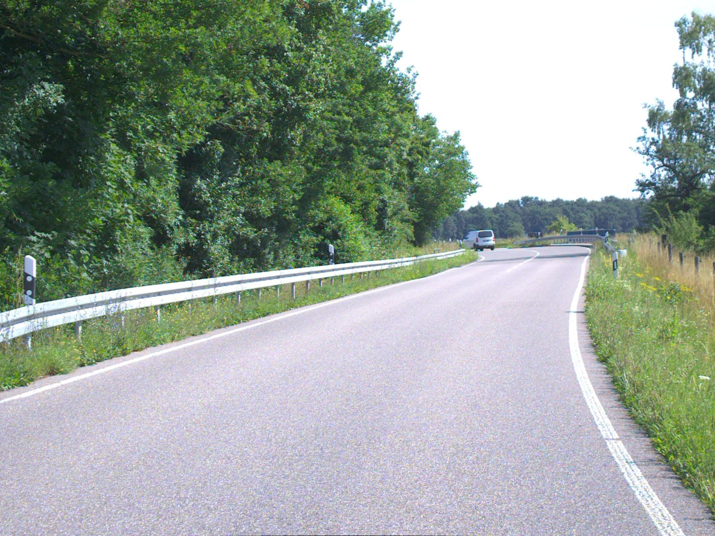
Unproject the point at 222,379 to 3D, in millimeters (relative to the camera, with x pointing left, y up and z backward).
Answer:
(1392, -1149, -15799)

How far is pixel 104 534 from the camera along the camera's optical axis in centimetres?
776

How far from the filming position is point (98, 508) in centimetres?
840

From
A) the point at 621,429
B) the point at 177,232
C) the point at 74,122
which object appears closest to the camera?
the point at 621,429

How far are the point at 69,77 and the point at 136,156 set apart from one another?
10.9 feet

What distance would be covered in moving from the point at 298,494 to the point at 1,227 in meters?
13.9

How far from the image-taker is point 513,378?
16022 mm

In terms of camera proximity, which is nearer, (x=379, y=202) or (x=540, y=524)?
(x=540, y=524)

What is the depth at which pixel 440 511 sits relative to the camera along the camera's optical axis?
8597mm

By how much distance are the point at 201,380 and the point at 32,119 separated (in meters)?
8.76

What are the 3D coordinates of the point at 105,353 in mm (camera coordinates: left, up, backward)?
(2972, -1010, -18046)

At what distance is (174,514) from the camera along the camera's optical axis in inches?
327

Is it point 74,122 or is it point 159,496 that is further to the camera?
point 74,122

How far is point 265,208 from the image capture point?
41475 millimetres

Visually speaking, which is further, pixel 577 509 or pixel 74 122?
pixel 74 122

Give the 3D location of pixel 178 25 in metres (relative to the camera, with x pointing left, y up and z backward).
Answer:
(2.79, 3.74, -23.78)

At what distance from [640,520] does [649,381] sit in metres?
5.71

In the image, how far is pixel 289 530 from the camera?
7.92 meters

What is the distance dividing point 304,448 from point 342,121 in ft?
106

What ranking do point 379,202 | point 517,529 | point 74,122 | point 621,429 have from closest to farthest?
point 517,529 → point 621,429 → point 74,122 → point 379,202

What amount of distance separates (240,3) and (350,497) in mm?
15684

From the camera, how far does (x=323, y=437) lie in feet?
37.4

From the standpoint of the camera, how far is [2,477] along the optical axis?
9461 mm
